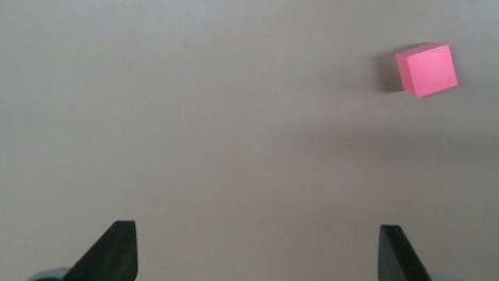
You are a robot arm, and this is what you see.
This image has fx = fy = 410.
[request] Give the horizontal direction the pink cube located at (426, 65) has to move in to be centred in the image.
[reply] Left
[request] Is the pink cube located at (426, 65) too wide to fit in a gripper that opens to 13cm?
[reply] No
